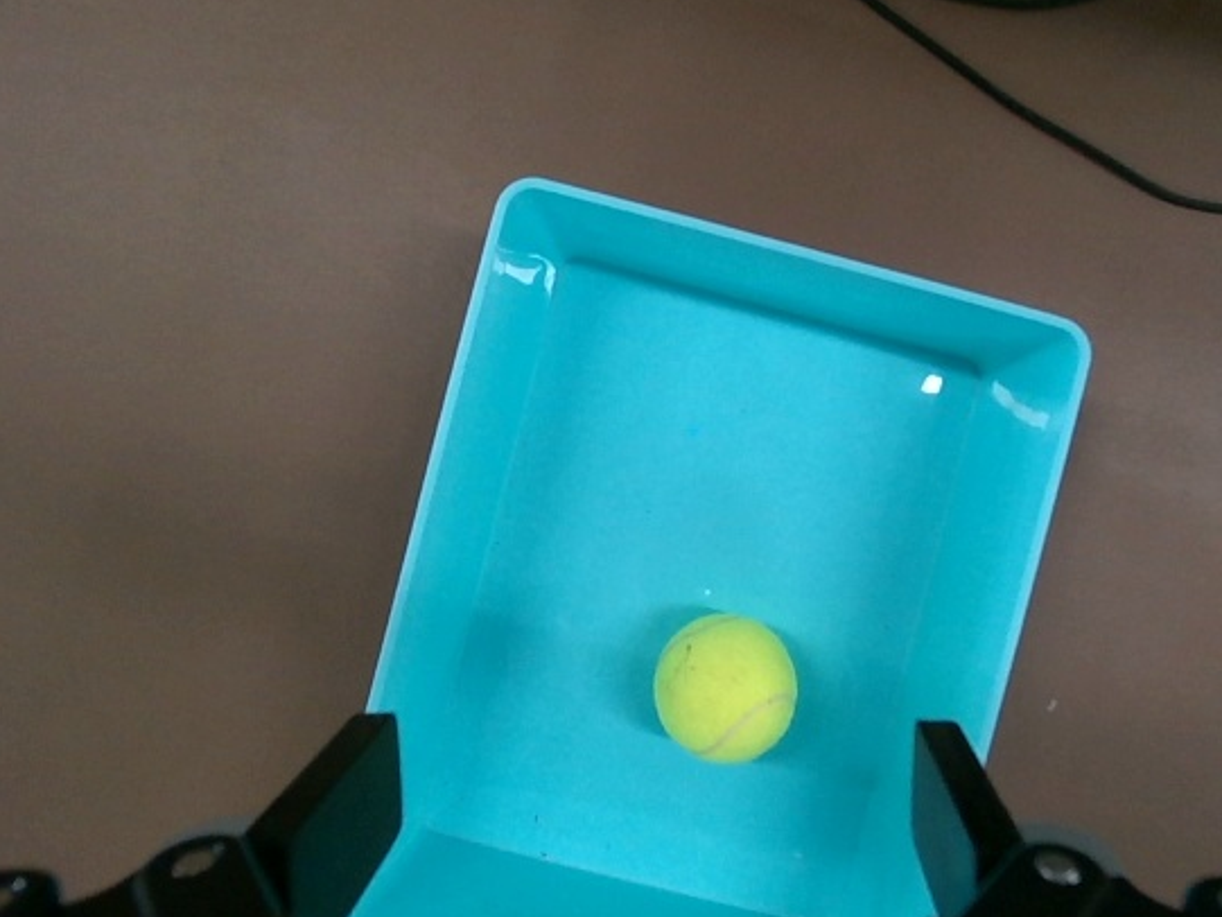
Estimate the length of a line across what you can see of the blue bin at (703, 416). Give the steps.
Physical size ~ 23.7 cm
Opposite edges: (408, 561), (996, 713)
Size in pixels = sqrt((996 - 408)**2 + (713 - 561)**2) = 607 px
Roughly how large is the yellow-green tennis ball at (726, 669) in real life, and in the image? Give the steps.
Physical size ~ 6.4 cm
Opposite edges: (726, 615), (726, 762)
Size in pixels = 762 - 615 = 147 px
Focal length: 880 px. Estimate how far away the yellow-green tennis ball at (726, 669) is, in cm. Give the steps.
Distance = focal length * physical size / size in pixels = 880 * 6.4 / 147 = 38.3 cm
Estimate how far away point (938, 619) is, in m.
0.417
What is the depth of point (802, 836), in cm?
43.7
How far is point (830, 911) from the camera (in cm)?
43.5
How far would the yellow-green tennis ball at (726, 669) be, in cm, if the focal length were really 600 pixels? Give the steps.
Distance = focal length * physical size / size in pixels = 600 * 6.4 / 147 = 26.1 cm
